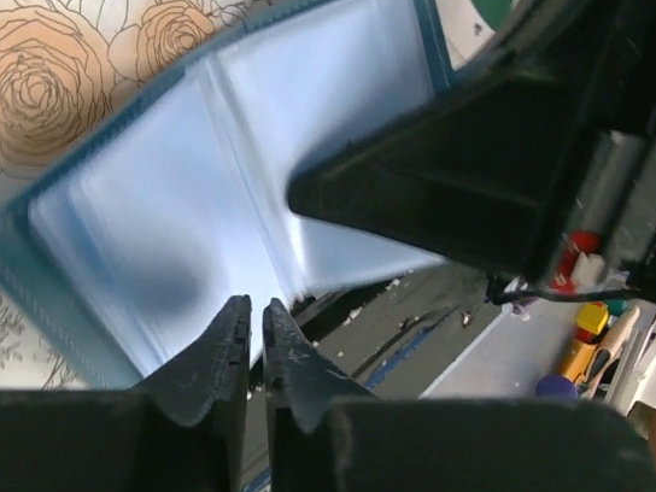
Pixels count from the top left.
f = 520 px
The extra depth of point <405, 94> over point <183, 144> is 3 cm.
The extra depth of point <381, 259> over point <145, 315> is 4 cm.
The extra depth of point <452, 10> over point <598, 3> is 9 cm.
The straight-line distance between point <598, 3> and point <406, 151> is 6 cm.
